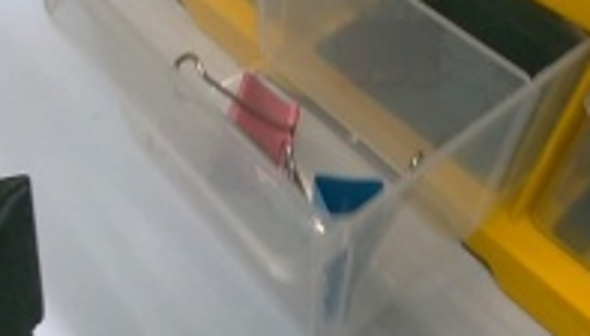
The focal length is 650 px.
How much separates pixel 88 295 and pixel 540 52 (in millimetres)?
171

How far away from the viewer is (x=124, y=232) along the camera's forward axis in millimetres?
250

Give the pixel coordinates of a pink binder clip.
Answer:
(265, 118)

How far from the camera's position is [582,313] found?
0.686 feet

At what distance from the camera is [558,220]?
216 mm

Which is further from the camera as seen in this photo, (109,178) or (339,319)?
(109,178)

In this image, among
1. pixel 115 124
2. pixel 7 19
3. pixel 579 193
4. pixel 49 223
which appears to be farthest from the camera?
pixel 7 19

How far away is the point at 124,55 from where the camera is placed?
0.544 feet

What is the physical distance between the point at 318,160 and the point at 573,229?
9.9 cm

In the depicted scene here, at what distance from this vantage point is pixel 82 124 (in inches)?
11.12

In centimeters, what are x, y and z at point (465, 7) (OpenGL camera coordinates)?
(5.1, 4.8, -19.8)

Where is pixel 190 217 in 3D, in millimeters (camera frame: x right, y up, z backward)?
(-41, -19, -255)

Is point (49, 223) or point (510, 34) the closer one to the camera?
point (510, 34)

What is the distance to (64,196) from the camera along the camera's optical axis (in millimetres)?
259

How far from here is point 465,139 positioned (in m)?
0.147

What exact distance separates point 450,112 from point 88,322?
0.466 ft

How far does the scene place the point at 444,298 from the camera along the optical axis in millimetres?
237

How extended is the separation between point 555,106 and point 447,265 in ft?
0.289
